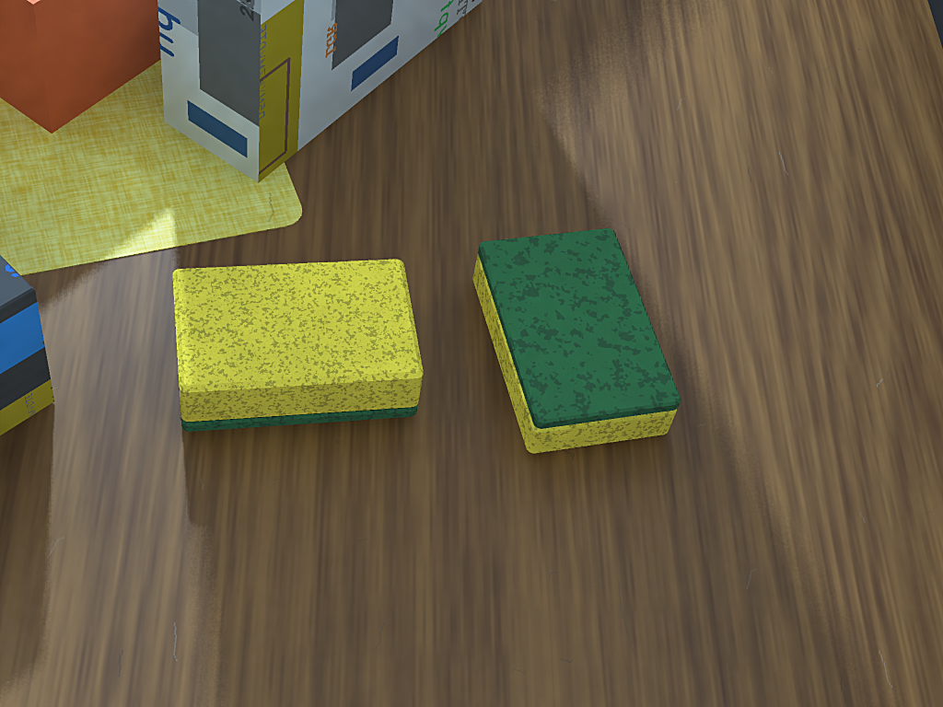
**Question:** Does the sponge at (295,344) surpass 0.11 m in width?
**Answer:** No.

**Question:** how big is the sponge at (295,344) lengthwise
A rough figure will do.
**Answer:** 0.09 m.

**Question:** I'd like the distance from the camera to the sponge at (295,344). A rough figure will do.
**Answer:** 0.58 m.

